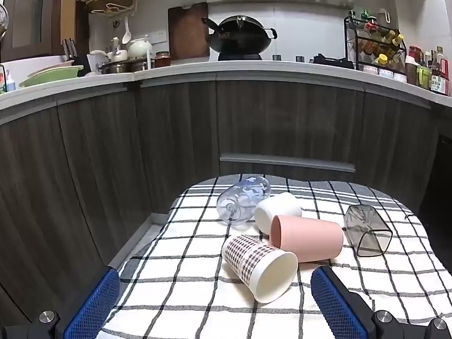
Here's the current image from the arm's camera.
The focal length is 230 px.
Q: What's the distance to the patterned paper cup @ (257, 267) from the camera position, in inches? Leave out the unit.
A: 10.0
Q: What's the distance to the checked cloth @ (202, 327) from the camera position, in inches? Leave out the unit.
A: 9.7
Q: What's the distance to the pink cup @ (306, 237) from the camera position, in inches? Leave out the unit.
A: 11.7
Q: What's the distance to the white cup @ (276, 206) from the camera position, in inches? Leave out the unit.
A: 14.7
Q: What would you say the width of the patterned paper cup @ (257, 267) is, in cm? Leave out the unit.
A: 6.0
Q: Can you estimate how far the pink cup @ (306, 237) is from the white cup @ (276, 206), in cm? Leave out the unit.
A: 9.1
